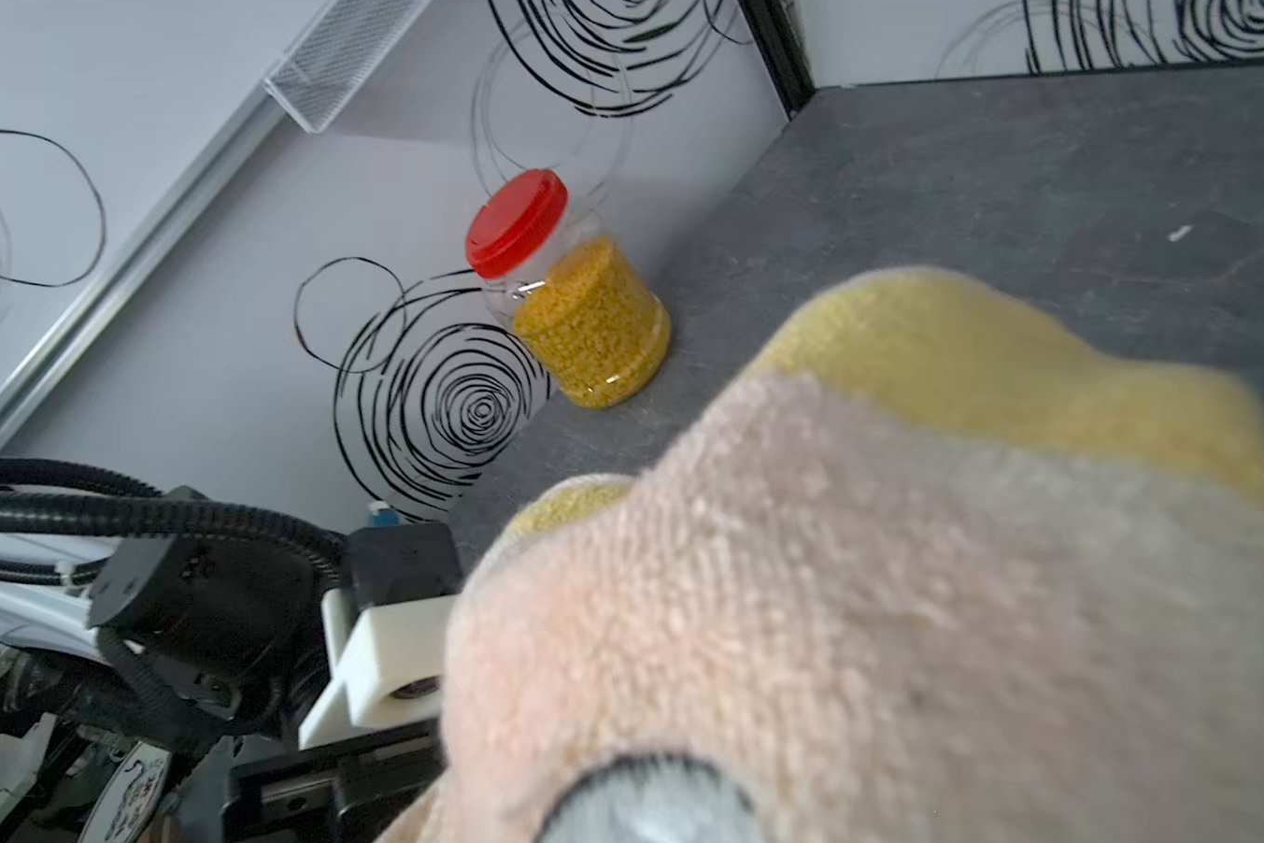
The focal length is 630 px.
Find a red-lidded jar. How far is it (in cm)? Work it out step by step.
Pixel: (566, 292)
Endpoints: (488, 201), (647, 379)
Size in pixels = sqrt((647 - 488)^2 + (379 - 201)^2) = 239 px
Real size: about 21.9 cm
Depth = focal length * real size / size in pixels = 630 * 21.9 / 239 = 57.7 cm
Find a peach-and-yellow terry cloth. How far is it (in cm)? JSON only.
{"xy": [846, 607], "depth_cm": 5.3}
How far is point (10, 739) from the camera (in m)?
1.10
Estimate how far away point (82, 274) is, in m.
0.57
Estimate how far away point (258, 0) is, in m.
0.55
